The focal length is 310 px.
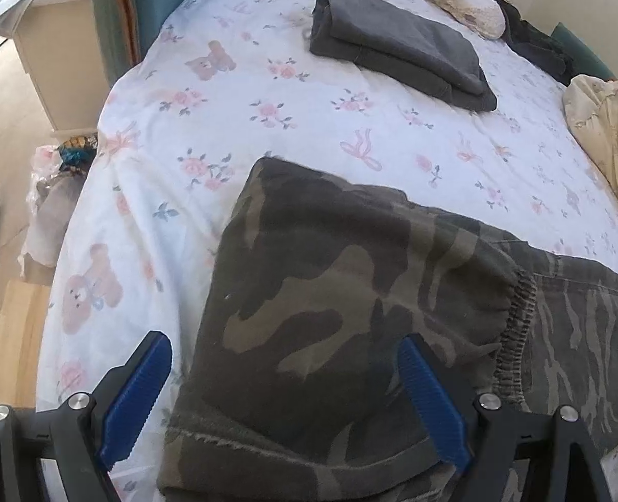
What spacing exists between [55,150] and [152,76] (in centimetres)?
62.6

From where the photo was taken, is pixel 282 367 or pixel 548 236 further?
pixel 548 236

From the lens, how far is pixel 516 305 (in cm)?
19.3

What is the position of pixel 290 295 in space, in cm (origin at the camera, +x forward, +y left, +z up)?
(16.8, 1.0, -2.4)

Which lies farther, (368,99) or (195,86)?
(368,99)

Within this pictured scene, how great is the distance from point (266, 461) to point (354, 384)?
6.0 centimetres

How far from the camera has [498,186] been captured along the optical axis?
1.174 ft

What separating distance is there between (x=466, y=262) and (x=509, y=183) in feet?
0.884

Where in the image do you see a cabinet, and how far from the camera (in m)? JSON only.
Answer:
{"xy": [57, 57], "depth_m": 0.419}

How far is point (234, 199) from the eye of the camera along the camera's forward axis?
25.4 cm

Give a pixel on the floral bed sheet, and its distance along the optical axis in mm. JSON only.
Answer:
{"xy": [231, 103], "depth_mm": 309}

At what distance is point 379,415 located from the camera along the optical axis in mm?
154

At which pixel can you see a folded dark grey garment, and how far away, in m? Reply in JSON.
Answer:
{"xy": [399, 52], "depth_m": 0.370}

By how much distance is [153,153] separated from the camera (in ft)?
0.837

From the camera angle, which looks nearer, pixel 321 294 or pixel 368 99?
pixel 321 294

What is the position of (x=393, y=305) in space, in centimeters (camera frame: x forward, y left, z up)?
(17.5, -4.9, -3.1)

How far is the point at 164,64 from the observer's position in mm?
307

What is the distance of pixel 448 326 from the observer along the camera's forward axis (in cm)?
18.2

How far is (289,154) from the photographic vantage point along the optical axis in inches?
11.56

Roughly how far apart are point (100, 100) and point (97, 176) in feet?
1.770
